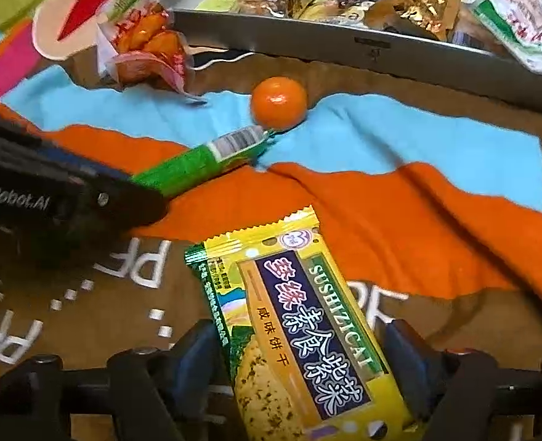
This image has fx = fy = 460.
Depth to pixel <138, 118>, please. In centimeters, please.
27.0
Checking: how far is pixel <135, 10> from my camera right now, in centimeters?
30.0
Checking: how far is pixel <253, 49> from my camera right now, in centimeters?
30.8
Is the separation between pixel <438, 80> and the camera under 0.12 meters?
No
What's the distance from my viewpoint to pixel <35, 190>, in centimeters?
12.5
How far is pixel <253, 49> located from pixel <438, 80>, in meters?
0.130
